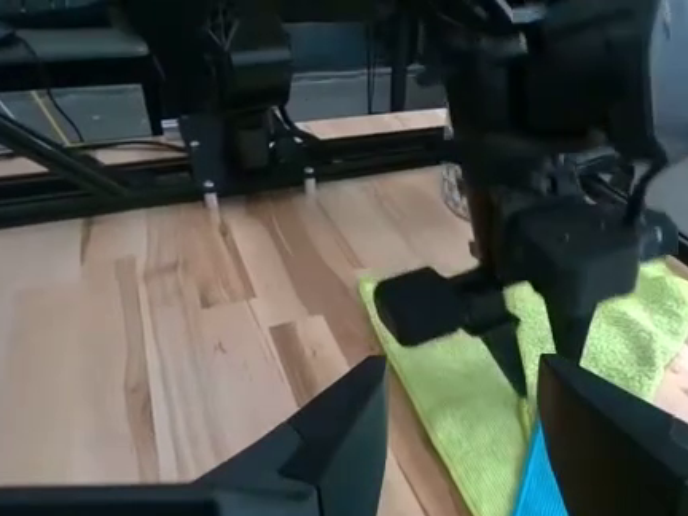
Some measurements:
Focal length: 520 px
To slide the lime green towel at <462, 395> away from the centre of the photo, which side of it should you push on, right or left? left
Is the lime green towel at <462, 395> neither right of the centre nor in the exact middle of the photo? no
